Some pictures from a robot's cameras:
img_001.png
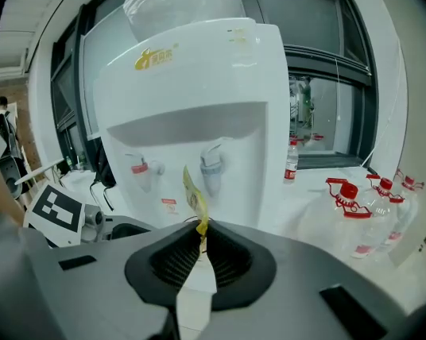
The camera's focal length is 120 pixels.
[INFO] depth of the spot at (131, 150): 189 mm
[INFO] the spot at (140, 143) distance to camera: 185 mm
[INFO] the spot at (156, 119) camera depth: 148 mm
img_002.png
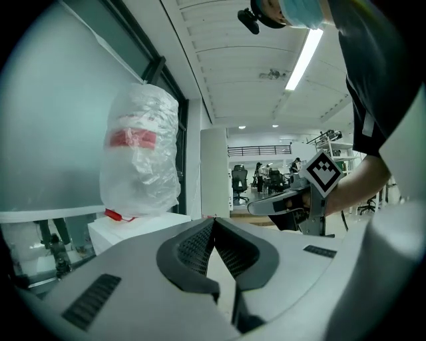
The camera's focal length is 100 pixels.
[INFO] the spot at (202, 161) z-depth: 1626 mm
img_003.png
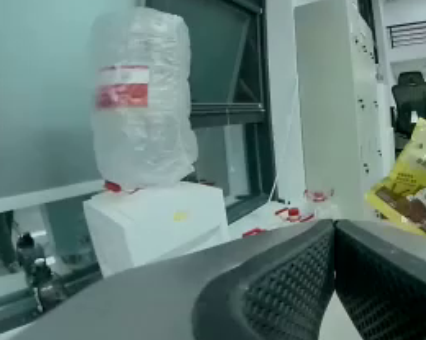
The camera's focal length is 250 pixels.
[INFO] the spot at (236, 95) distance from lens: 1960 mm
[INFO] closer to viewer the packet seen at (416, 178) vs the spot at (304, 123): the packet seen at (416, 178)
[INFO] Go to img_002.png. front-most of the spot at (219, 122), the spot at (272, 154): the spot at (219, 122)
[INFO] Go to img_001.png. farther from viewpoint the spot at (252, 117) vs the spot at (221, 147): the spot at (221, 147)
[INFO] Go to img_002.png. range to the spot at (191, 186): 1596 mm
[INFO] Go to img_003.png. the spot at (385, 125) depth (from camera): 2091 mm
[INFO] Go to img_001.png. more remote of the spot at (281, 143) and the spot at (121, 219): the spot at (121, 219)
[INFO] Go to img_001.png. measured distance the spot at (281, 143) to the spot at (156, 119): 166 mm
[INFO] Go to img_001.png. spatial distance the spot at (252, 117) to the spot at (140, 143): 182 mm
